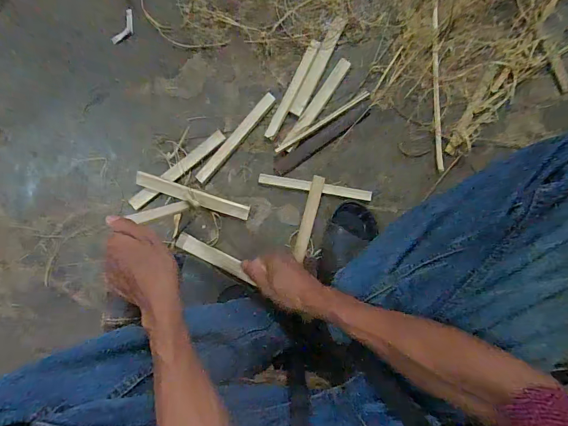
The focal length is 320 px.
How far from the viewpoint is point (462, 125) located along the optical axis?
2.097ft

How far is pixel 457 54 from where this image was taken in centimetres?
65.1

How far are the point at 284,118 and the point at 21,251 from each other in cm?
57.3

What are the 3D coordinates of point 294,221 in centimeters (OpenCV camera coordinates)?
(2.0, 1.6, 63.0)

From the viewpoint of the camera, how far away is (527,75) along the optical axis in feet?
2.09

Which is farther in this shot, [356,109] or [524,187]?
[356,109]

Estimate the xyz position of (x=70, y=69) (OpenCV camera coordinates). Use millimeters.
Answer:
(-423, -285, 639)

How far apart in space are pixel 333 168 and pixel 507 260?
35.5 centimetres

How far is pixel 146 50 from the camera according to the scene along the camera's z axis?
2.121 ft

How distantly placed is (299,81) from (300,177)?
0.634ft

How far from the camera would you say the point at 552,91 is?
64.9 centimetres

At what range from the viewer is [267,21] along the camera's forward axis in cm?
65.2

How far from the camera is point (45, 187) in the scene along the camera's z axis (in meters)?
0.64

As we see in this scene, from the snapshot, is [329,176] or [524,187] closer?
[524,187]

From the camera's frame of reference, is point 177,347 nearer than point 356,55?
Yes

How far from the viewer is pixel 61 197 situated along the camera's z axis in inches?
25.00

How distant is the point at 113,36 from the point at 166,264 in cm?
51.6

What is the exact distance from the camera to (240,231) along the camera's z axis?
631 millimetres

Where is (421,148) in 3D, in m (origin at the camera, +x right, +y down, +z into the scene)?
(0.273, -0.129, 0.642)

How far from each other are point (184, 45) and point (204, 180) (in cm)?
28.0

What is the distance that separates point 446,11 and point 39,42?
81.2cm
